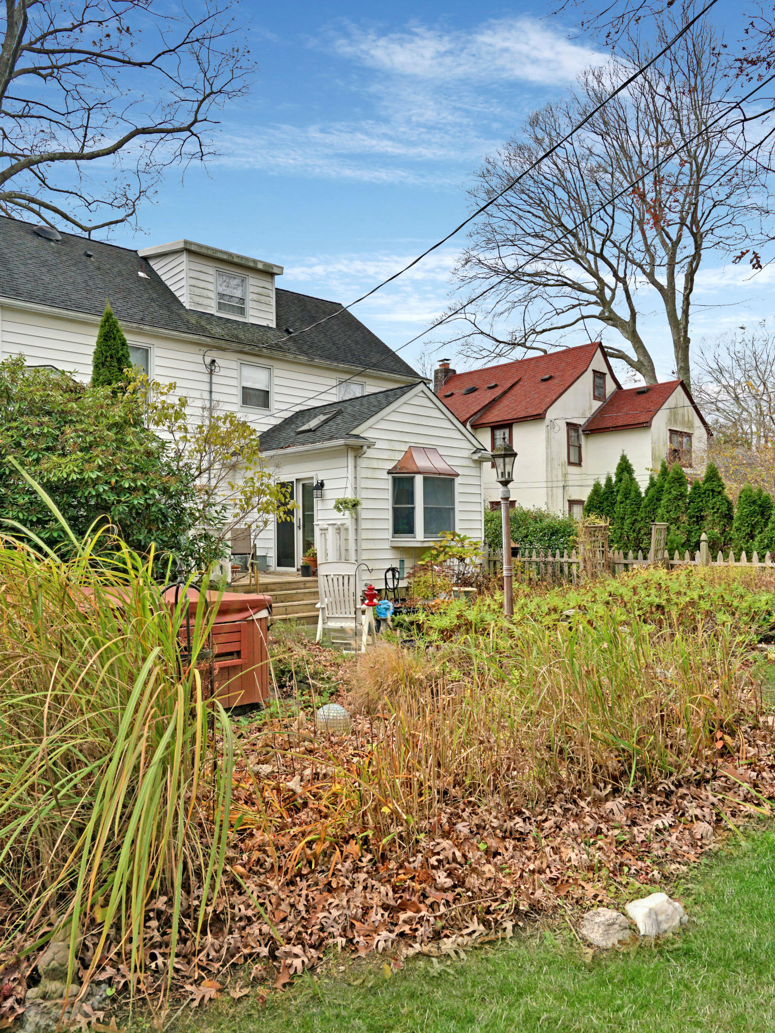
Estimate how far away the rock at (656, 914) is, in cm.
251.0
